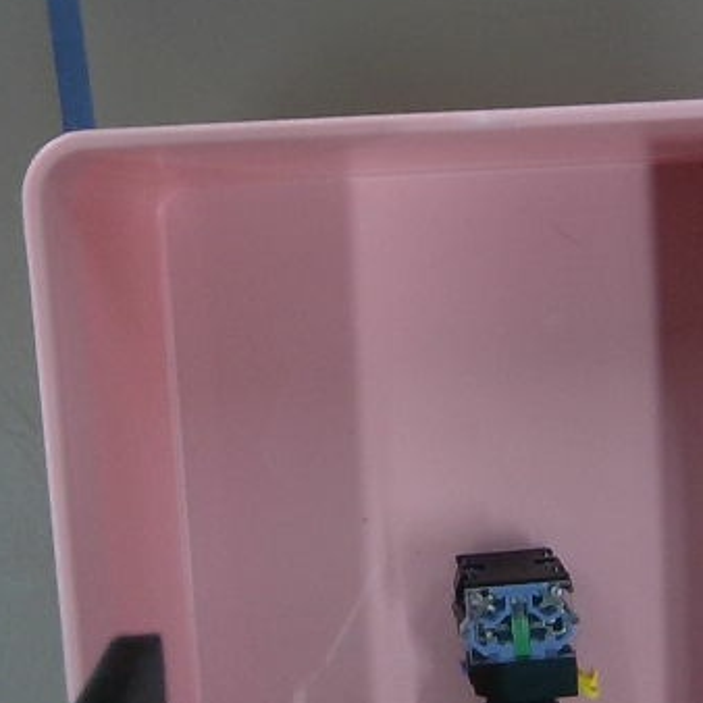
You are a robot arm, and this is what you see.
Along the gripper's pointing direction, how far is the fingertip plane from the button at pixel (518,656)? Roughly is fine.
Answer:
The remaining forward travel before the fingers are even with the button at pixel (518,656) is 12 centimetres.
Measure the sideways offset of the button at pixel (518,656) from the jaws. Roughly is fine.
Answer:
Seen from the wrist camera, the button at pixel (518,656) is offset from the fingertips by 3 centimetres right.
